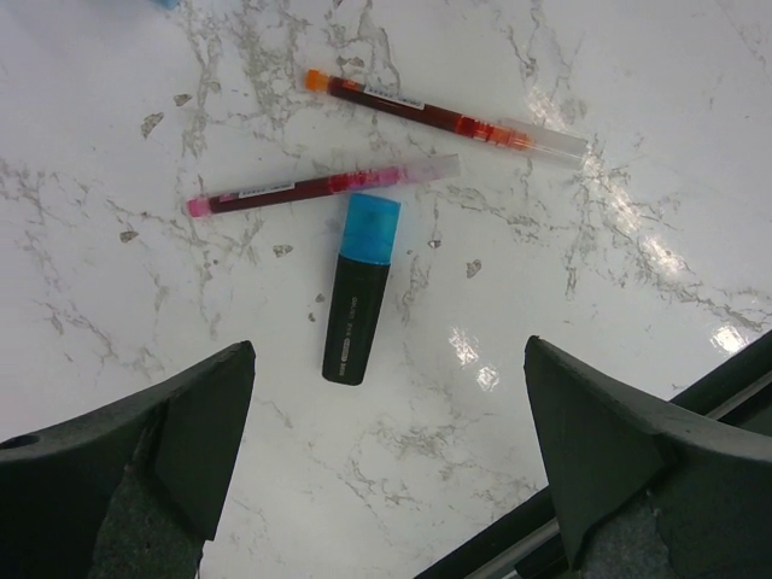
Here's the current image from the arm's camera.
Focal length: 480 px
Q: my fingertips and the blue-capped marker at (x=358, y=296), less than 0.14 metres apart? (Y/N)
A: Y
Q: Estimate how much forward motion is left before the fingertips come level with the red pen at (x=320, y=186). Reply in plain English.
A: Still 0.112 metres.
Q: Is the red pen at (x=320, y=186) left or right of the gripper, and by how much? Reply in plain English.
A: Roughly 0.035 metres left.
